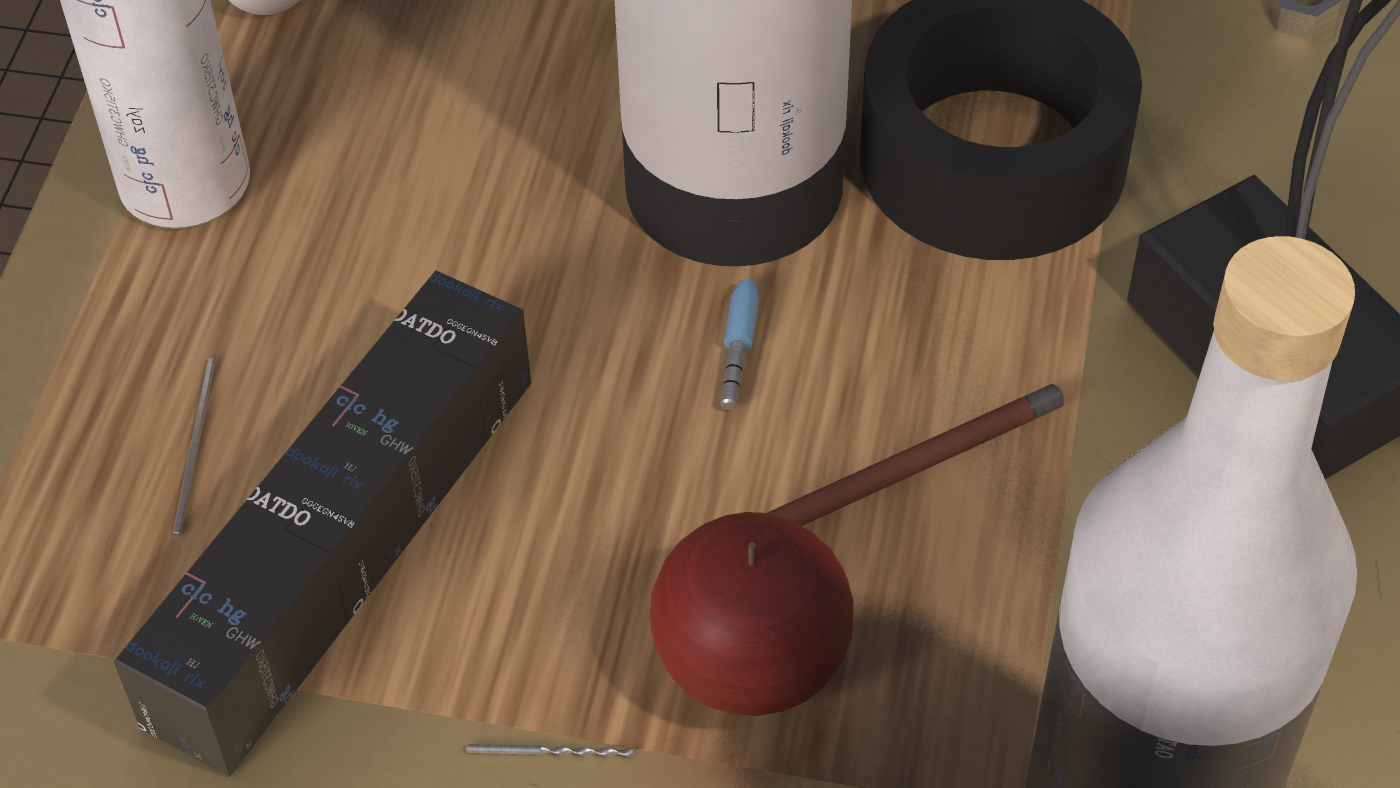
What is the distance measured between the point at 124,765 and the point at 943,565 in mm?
294

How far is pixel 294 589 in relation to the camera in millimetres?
830

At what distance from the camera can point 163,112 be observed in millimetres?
931

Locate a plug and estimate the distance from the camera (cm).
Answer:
(738, 338), 94.0 cm

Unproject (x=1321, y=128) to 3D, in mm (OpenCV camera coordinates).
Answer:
(214, -91, 851)

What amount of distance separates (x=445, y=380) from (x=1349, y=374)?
1.059 ft

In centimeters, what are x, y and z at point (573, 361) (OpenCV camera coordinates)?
(-4.8, -1.2, 94.5)

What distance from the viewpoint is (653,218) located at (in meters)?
0.971

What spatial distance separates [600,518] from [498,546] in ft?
0.126

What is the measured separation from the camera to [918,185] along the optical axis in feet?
3.136

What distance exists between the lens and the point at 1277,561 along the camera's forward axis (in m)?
0.628

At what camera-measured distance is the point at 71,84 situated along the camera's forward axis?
2.002m

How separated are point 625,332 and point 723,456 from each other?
0.070 meters

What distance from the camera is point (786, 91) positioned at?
0.900 metres

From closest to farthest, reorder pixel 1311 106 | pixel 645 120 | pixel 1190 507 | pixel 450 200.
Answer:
1. pixel 1190 507
2. pixel 1311 106
3. pixel 645 120
4. pixel 450 200

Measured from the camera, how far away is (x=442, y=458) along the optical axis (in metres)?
0.891

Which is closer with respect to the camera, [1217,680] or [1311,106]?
[1217,680]

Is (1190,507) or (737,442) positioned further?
(737,442)
